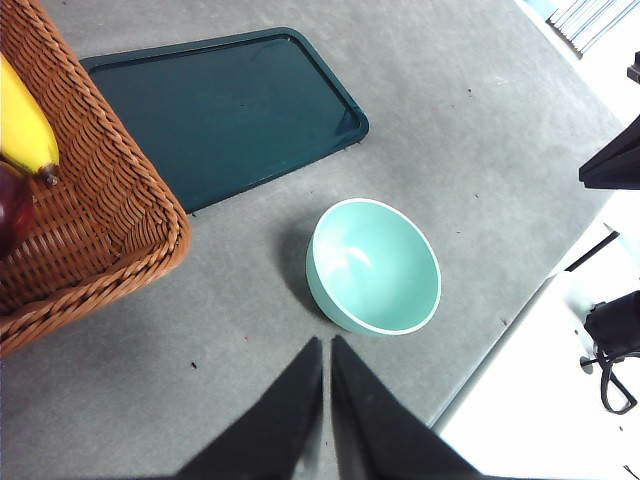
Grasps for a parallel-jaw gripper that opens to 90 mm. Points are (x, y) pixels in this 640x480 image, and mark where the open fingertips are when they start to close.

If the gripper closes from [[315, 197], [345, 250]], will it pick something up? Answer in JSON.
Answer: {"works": true}

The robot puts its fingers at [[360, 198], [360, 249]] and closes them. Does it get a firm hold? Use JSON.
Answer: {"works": true}

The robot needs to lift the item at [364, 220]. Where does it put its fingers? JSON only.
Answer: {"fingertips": [[381, 293], [416, 339]]}

